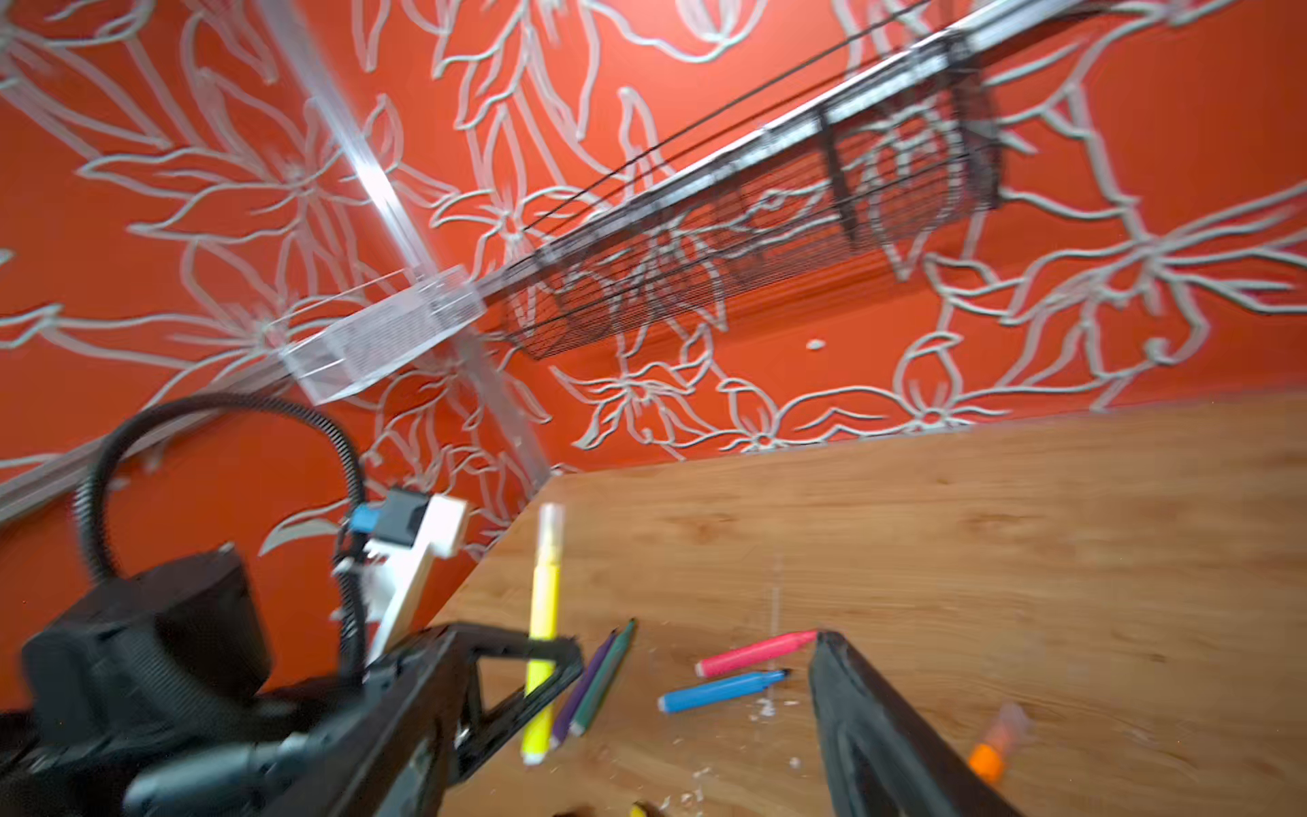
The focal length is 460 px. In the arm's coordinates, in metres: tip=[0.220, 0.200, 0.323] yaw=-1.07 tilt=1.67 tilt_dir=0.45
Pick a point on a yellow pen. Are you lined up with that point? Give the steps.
Yellow pen: at (542, 614)
Going straight down, the gripper lands: below the image
Error right in the image ≈ -0.108 m
Error up in the image ≈ 0.145 m
Image right, in the arm's axes = (cos(yaw), sin(yaw)) = (cos(-1.07), sin(-1.07)) = (0.480, -0.877)
Image up, in the arm's axes = (-sin(yaw), cos(yaw)) = (0.877, 0.480)
Move = error right × image right + error up × image up = -0.108 × (0.480, -0.877) + 0.145 × (0.877, 0.480) = (0.075, 0.164) m
New position = tip + move = (0.220, 0.200) + (0.075, 0.164) = (0.295, 0.364) m
Length of the move = √(0.075² + 0.164²) = 0.180 m
Lined up (within 0.02 m)? 0.180 ≥ 0.02, so no
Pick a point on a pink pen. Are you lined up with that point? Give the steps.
Pink pen: at (792, 642)
Going straight down, the gripper lands: below the image
Error right in the image ≈ 0.013 m
Error up in the image ≈ 0.251 m
Image right, in the arm's axes = (cos(yaw), sin(yaw)) = (cos(-1.07), sin(-1.07)) = (0.480, -0.877)
Image up, in the arm's axes = (-sin(yaw), cos(yaw)) = (0.877, 0.480)
Move = error right × image right + error up × image up = 0.013 × (0.480, -0.877) + 0.251 × (0.877, 0.480) = (0.226, 0.109) m
New position = tip + move = (0.220, 0.200) + (0.226, 0.109) = (0.446, 0.309) m
Length of the move = √(0.226² + 0.109²) = 0.251 m
Lined up (within 0.02 m)? 0.251 ≥ 0.02, so no
